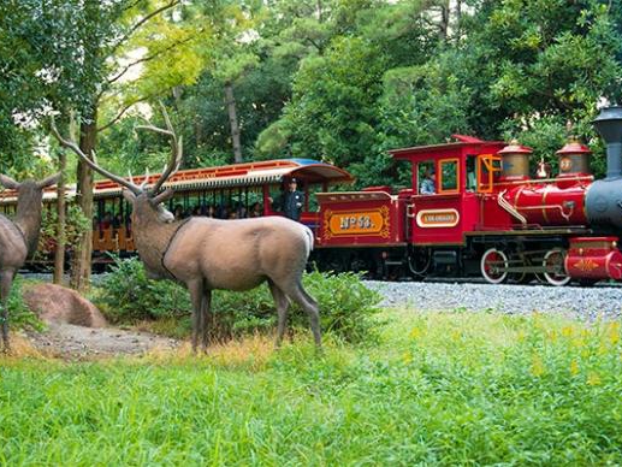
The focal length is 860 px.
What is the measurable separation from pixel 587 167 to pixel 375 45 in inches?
415

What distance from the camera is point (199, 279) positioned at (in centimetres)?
659

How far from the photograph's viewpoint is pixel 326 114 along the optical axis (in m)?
24.2

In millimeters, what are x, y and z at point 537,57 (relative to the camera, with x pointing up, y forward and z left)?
(3992, 19601, -5121)

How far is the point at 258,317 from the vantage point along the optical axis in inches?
325

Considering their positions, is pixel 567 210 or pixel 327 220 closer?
pixel 567 210

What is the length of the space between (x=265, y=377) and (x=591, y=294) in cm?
654

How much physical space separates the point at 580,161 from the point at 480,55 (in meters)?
6.22

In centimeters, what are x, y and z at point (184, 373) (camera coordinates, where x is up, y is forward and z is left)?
(-90, 552, 81)

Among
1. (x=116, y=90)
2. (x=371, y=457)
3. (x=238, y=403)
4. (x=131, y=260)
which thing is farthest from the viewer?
(x=116, y=90)

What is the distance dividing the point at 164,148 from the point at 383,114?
1037 cm

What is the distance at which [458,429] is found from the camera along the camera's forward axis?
4.25 m

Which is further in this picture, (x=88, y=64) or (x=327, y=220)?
(x=327, y=220)

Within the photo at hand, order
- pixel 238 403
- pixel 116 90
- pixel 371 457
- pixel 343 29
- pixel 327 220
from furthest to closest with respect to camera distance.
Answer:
pixel 343 29 > pixel 327 220 > pixel 116 90 > pixel 238 403 > pixel 371 457

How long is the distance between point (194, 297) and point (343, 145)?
17.7 metres

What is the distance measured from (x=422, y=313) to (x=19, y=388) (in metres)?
5.90

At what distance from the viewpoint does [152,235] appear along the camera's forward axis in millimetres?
6786

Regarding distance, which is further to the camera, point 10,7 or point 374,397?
point 10,7

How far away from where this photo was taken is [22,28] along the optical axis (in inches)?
347

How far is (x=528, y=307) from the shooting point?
1032cm

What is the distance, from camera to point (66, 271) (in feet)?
68.7

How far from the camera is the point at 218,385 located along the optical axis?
5.02 meters

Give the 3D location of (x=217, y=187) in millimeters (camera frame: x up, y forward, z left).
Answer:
(1005, 18652, 2039)
